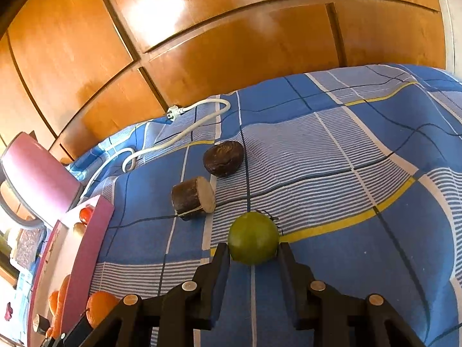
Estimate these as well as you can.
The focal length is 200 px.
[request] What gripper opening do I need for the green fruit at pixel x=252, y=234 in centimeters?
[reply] 3.0 cm, roughly.
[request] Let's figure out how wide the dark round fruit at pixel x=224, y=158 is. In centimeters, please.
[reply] Approximately 4.1 cm.
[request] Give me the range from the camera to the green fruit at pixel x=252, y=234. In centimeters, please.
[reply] The camera is 11.0 cm from the green fruit at pixel x=252, y=234.
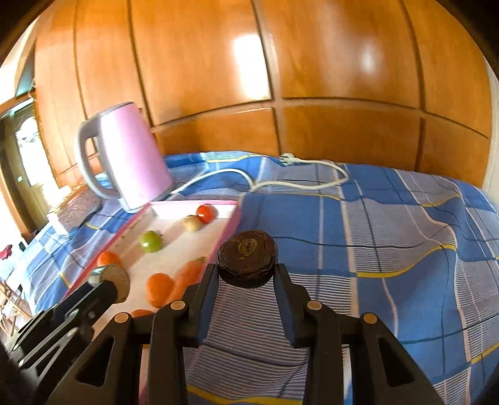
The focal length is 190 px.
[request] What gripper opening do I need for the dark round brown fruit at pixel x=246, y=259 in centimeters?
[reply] 3.8 cm, roughly.
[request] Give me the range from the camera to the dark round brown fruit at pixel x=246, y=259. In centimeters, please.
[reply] The camera is 11.7 cm from the dark round brown fruit at pixel x=246, y=259.
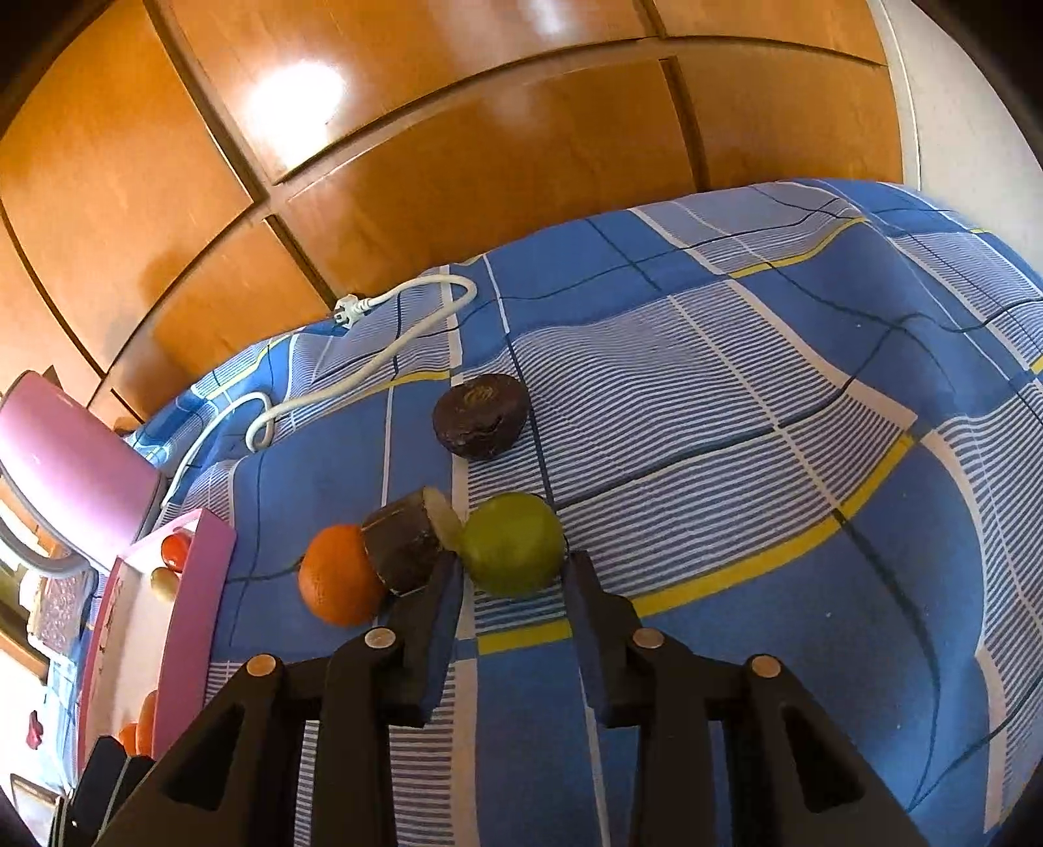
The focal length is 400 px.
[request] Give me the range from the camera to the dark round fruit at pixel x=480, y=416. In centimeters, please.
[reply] The camera is 16.6 cm from the dark round fruit at pixel x=480, y=416.
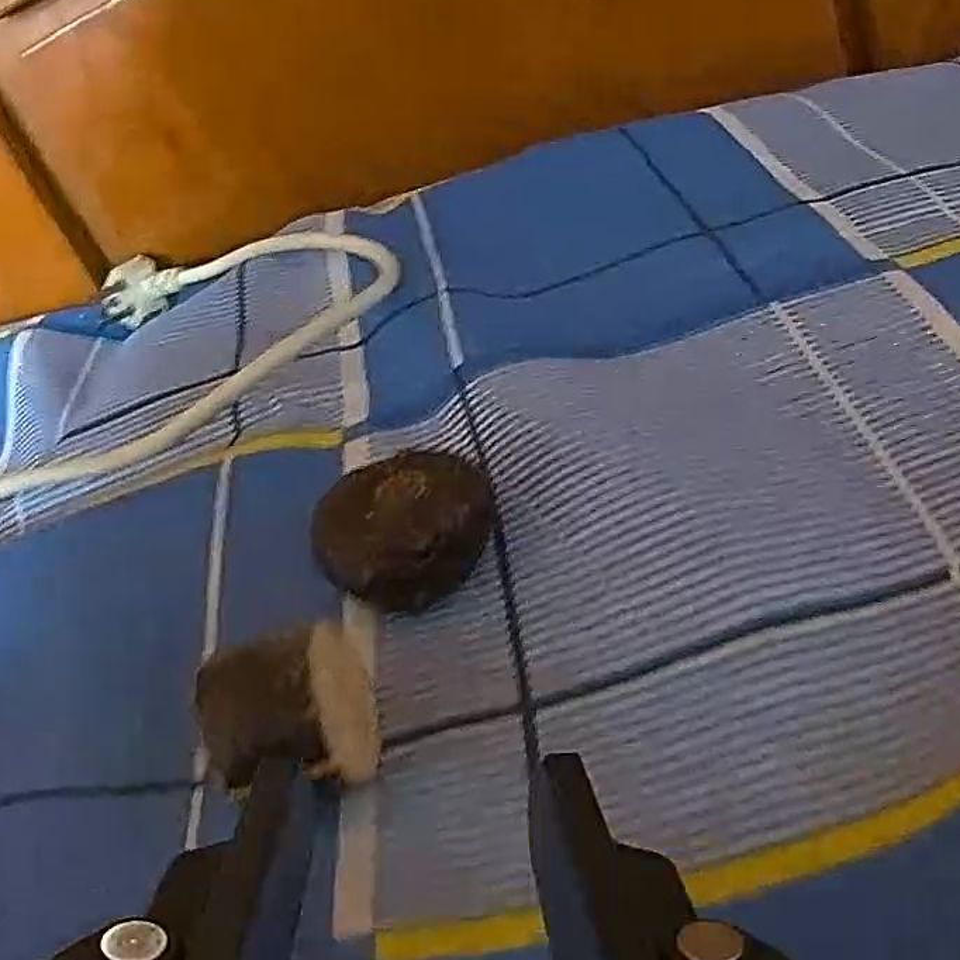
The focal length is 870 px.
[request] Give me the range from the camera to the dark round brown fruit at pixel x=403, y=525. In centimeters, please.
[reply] The camera is 19.4 cm from the dark round brown fruit at pixel x=403, y=525.
